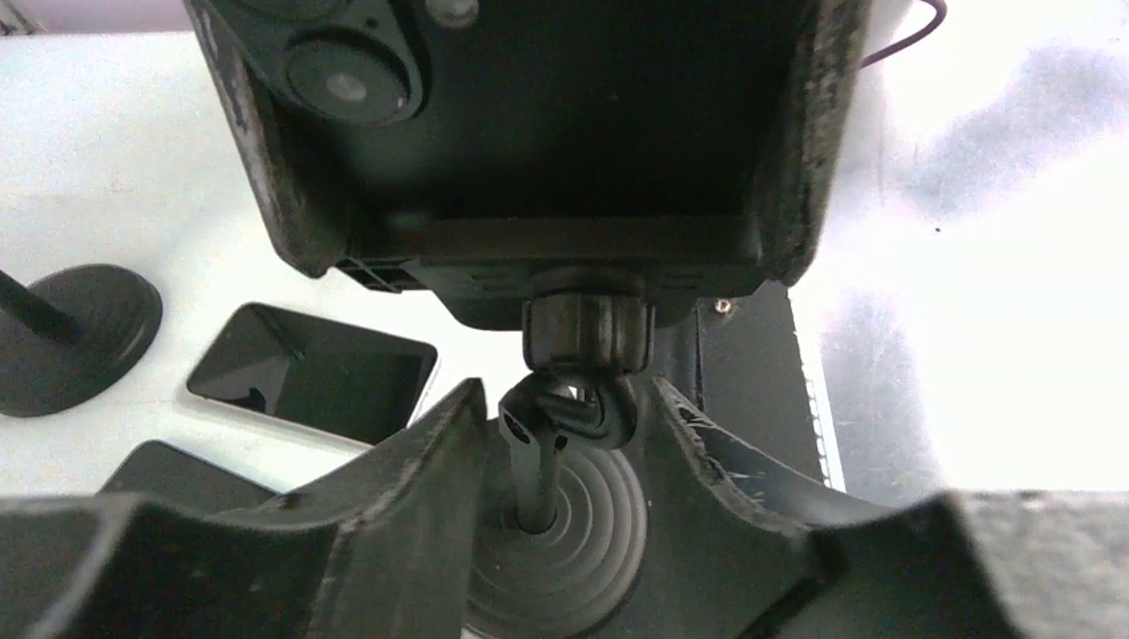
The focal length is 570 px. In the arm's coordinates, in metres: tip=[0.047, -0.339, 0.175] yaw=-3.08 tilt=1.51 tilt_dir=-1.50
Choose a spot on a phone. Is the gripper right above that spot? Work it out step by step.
Phone: at (322, 373)
Going straight down, the gripper lands at: (559, 388)
Gap right in the picture ≈ -0.159 m
Gap up in the picture ≈ 0.106 m
Picture right, in the arm's axes = (cos(yaw), sin(yaw)) = (cos(-3.08), sin(-3.08)) = (-0.998, -0.062)
Picture up, in the arm's axes = (-sin(yaw), cos(yaw)) = (0.062, -0.998)
Move = gap right · picture right + gap up · picture up = -0.159 · (-0.998, -0.062) + 0.106 · (0.062, -0.998) = (0.165, -0.096) m
New position = tip + move = (0.047, -0.339) + (0.165, -0.096) = (0.212, -0.435) m
Length of the move = √(0.165² + (-0.096)²) = 0.191 m
Lined up (within 0.02 m)? 0.191 ≥ 0.02, so no
